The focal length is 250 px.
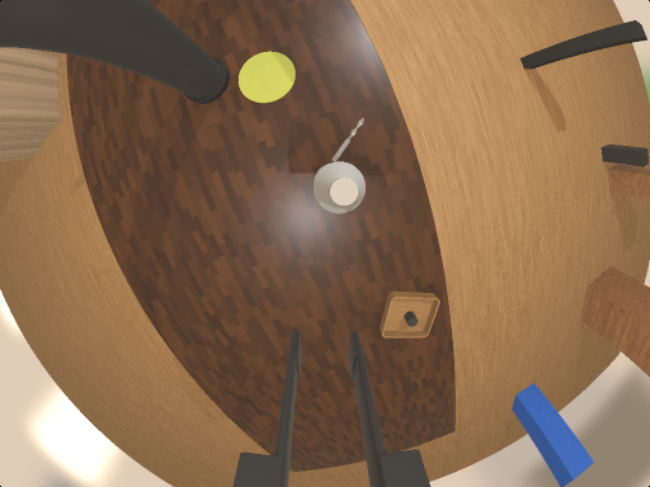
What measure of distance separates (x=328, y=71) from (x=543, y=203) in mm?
1619

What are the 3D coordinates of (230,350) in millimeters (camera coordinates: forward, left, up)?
(531, 223, -253)

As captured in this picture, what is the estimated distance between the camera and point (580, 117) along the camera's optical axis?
3.239 feet

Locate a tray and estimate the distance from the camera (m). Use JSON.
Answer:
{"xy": [404, 307], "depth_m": 0.505}

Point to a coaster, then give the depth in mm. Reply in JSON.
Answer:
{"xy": [267, 76], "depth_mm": 363}

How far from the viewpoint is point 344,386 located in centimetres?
57.5

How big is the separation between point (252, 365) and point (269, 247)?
31.1cm

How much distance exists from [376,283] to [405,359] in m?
0.238

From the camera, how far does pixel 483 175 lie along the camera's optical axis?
1126mm

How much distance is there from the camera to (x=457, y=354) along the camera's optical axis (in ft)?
4.857

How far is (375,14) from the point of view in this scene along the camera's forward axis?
0.867 metres

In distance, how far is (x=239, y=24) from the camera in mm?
328

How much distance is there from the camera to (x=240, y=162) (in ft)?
1.350

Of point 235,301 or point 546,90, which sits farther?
point 546,90

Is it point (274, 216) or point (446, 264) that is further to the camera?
point (446, 264)

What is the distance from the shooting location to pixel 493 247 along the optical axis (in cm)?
125.1

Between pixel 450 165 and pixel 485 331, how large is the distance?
116.5 centimetres

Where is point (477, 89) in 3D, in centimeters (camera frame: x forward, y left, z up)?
(98.5, -80.7, 81.4)

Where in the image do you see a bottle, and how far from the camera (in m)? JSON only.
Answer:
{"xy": [339, 188], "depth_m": 0.261}

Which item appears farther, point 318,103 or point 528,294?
point 528,294
